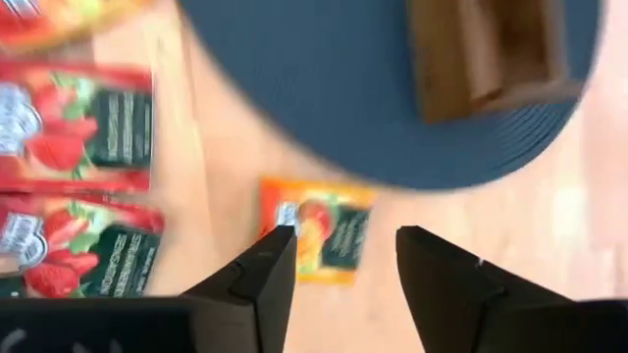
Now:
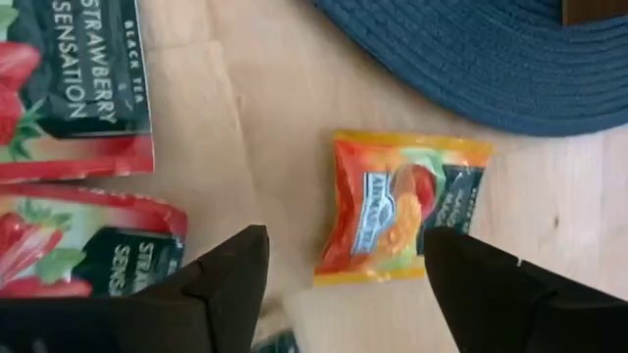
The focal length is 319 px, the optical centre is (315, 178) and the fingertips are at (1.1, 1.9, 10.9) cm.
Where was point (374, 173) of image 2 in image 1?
[287, 201]
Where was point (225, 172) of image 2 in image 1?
[191, 197]
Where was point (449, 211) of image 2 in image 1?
[344, 235]
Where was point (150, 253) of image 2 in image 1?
[138, 241]
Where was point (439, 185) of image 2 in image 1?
[336, 216]
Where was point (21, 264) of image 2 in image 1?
[61, 240]
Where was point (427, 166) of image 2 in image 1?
[327, 202]
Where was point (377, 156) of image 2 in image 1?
[291, 191]
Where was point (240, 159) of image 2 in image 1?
[202, 190]
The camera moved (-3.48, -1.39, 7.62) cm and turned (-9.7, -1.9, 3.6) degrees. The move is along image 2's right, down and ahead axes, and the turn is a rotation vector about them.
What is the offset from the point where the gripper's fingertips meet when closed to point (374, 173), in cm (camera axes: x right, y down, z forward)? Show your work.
In image 1: (287, 201)
Lens distortion: small
Corrected for the turn = (287, 201) rotated by (9.7, 1.9, -3.6) degrees = (297, 148)
Shift in x = 297 - 374 = -77 px
Pixels from centre = 297 - 315 = -18 px
Depth = (focal length * move right - pixels from centre * move ahead) / shift = (319 * (-3.48) - (-18) * 7.62) / (-77) = (-1110.12 - (-137.16)) / (-77) = -972.96 / (-77) = 12.6 cm
Right of the camera = (x - centre x) * depth / focal length = (374 - 315) * 12.6 / 319 = 2.3 cm
Down from the camera = (y - centre y) * depth / focal length = (173 - 178) * 12.6 / 319 = -0.2 cm
From the fingertips = (right, down, depth) - fingertips = (2.3, -0.2, 12.6) - (1.1, 1.9, 10.9) = (1.2, -2.1, 1.7) cm
Between the fingers? no
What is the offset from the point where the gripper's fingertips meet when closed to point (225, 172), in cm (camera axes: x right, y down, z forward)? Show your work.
In image 1: (191, 197)
Lens distortion: small
Corrected for the turn = (191, 197) rotated by (9.7, 1.9, -3.6) degrees = (203, 150)
Shift in x = 203 - 225 = -22 px
Pixels from centre = 203 - 315 = -112 px
Depth = (focal length * move right - pixels from centre * move ahead) / shift = (319 * (-3.48) - (-112) * 7.62) / (-22) = (-1110.12 - (-853.44)) / (-22) = -256.68 / (-22) = 11.7 cm
Right of the camera = (x - centre x) * depth / focal length = (225 - 315) * 11.7 / 319 = -3.3 cm
Down from the camera = (y - centre y) * depth / focal length = (172 - 178) * 11.7 / 319 = -0.2 cm
From the fingertips = (right, down, depth) - fingertips = (-3.3, -0.2, 11.7) - (1.1, 1.9, 10.9) = (-4.4, -2.1, 0.8) cm
Between the fingers? maybe
